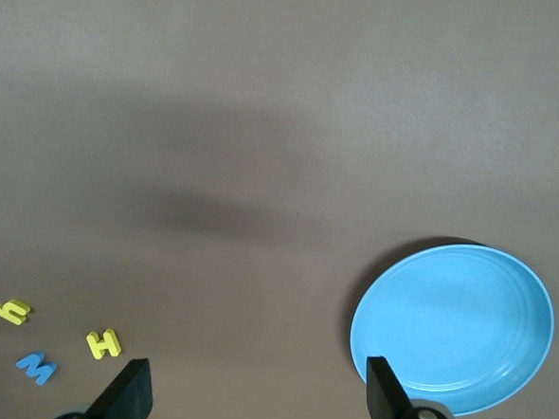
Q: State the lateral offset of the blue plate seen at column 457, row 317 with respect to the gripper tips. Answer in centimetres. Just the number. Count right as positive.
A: +19.3
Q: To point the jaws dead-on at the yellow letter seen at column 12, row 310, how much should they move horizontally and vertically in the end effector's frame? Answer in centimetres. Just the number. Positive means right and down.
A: -28.5, +5.7
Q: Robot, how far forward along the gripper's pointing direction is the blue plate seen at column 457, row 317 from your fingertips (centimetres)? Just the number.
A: 20.7
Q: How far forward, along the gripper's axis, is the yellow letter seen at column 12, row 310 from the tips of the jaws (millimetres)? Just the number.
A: 233
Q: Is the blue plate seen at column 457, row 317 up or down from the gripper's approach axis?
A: down
